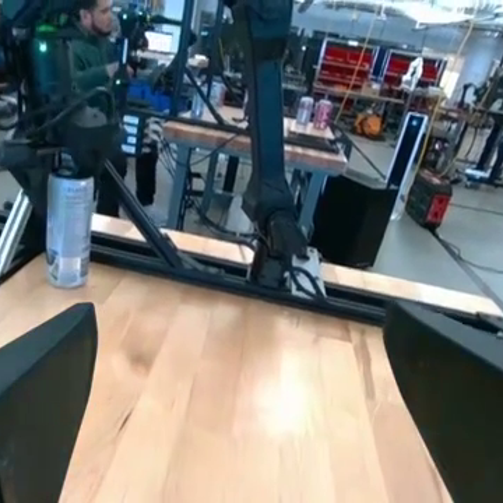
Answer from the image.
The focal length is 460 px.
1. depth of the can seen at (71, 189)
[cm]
It's 56.0 cm away.
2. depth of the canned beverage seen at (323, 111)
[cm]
It's 223.5 cm away.
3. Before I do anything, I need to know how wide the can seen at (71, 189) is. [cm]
That'd be about 5.5 cm.
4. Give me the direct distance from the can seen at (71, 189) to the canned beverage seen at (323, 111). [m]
Approximately 1.953 m.
